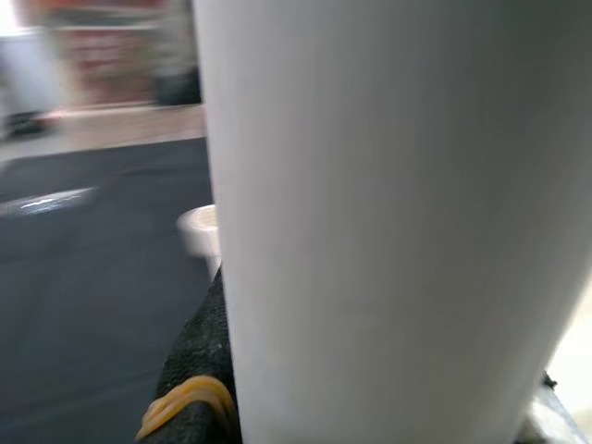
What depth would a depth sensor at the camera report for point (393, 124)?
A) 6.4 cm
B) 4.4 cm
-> B
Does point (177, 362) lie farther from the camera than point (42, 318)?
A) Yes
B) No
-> B
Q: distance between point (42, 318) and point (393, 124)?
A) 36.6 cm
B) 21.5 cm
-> A
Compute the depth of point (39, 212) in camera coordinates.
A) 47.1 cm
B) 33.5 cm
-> A
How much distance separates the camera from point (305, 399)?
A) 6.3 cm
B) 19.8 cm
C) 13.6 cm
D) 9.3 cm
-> A
